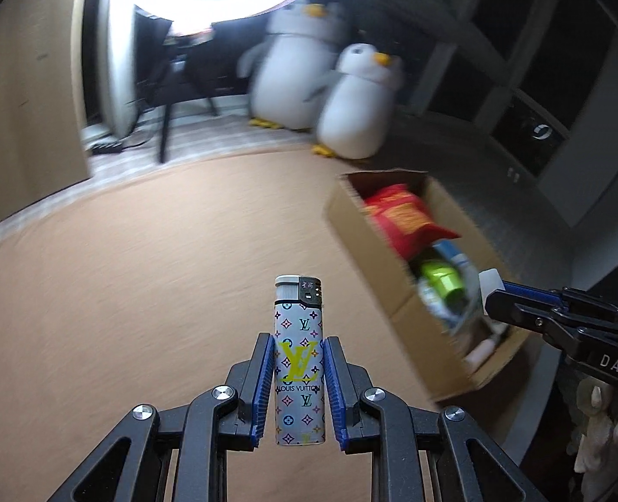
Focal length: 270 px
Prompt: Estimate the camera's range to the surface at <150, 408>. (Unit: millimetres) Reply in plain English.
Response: The surface at <150, 408> sits about 62 mm away.

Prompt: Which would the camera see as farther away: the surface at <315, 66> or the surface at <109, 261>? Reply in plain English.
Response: The surface at <315, 66>, by depth.

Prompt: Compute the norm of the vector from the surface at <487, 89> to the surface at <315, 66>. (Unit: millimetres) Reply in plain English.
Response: Roughly 1269 mm in a straight line.

